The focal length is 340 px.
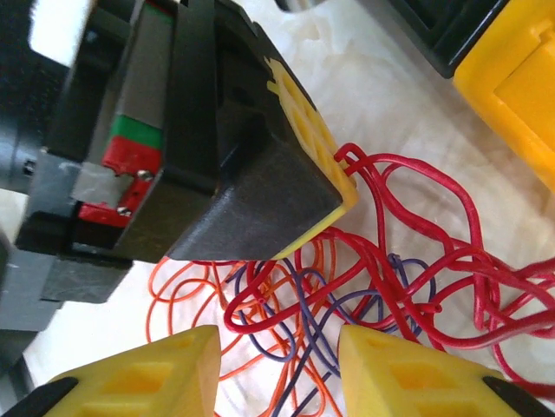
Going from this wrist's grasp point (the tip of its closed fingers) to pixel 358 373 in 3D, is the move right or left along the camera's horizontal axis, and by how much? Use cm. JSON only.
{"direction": "right", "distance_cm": 1.7}

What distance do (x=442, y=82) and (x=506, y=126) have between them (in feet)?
0.165

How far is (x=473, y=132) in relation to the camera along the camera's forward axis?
14.0 cm

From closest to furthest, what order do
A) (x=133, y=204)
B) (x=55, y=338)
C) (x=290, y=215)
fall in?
(x=133, y=204)
(x=290, y=215)
(x=55, y=338)

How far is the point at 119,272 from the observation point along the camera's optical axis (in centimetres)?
6.2

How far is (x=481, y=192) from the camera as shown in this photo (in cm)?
13.5

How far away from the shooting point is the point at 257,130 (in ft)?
0.254

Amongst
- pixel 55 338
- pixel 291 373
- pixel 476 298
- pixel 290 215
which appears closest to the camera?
pixel 290 215

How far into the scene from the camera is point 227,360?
163 millimetres

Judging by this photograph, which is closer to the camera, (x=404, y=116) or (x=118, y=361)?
(x=118, y=361)

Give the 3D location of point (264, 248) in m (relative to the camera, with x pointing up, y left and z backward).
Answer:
(-0.012, 0.004, -0.111)

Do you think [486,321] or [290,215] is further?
[486,321]

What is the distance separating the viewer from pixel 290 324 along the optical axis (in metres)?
0.154

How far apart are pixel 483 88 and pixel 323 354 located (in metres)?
0.117

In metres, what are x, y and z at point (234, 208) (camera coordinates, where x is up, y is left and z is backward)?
(0.001, 0.011, -0.090)

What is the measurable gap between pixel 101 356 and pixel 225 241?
0.468ft

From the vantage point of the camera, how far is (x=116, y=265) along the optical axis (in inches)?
2.38

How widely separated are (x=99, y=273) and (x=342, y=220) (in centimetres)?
11.2

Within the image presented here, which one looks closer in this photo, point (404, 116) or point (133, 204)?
point (133, 204)

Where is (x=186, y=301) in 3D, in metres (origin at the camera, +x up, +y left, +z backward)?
(-0.047, 0.048, -0.177)

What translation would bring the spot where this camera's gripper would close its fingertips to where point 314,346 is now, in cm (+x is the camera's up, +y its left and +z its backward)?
(-1.9, -1.4, -4.4)

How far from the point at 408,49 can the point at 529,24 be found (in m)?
0.067

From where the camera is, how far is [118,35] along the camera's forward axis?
0.207ft

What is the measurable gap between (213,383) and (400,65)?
15.0 cm

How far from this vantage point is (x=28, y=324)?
73 millimetres

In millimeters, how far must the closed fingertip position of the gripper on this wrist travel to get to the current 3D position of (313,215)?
36

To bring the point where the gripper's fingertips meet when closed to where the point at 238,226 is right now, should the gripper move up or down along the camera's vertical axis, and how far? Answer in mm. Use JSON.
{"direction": "up", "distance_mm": 31}
